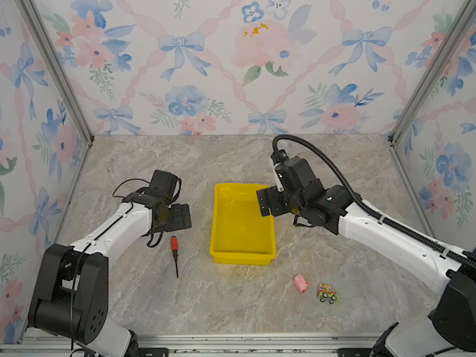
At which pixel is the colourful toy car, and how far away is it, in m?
(324, 292), 0.840 m
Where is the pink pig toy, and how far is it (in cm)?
(299, 281), 86.0 cm
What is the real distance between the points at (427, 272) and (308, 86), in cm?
76.8
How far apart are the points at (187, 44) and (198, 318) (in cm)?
78.2
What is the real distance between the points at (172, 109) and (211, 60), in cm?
25.1
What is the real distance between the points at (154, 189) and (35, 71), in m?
0.550
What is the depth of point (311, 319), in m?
0.822
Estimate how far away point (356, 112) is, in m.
1.171
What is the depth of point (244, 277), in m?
0.889
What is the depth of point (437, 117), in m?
1.032
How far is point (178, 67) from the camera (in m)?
1.037
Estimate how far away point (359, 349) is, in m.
0.769
